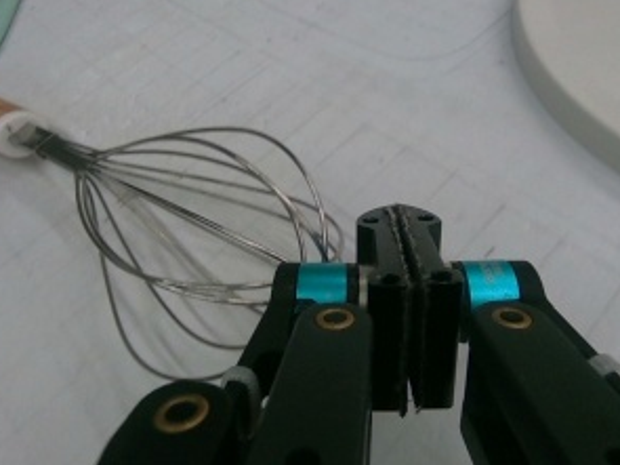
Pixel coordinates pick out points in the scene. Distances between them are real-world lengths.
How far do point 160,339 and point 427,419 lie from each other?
0.079 metres

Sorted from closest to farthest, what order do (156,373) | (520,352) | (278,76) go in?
1. (520,352)
2. (156,373)
3. (278,76)

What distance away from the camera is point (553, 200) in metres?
0.133

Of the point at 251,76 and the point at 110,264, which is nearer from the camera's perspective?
the point at 110,264

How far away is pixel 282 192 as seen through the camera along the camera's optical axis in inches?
6.21

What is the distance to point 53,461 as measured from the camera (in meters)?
0.126

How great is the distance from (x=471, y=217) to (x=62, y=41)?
0.745 ft

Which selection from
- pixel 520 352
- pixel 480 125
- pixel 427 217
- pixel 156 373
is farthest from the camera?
pixel 480 125

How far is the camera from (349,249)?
0.459ft

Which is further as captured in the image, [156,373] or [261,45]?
[261,45]

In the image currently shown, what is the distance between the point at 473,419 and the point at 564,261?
0.232 feet

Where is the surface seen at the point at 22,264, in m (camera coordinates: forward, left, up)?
(0.166, 0.099, -0.011)

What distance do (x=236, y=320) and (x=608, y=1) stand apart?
6.84 inches

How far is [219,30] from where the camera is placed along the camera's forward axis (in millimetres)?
219

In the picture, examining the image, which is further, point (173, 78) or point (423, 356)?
point (173, 78)

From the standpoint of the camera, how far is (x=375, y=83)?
17.7 centimetres

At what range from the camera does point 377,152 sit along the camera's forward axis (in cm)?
15.8

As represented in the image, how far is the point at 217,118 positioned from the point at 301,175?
0.162 ft

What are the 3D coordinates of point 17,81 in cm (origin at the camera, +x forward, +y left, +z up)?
(23.1, 14.1, 7.3)

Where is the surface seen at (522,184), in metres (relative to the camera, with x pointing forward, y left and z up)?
(0.138, -0.067, 0.015)

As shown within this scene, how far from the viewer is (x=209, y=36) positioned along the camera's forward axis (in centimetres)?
21.8

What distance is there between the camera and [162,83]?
205mm

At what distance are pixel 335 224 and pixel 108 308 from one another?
76 mm
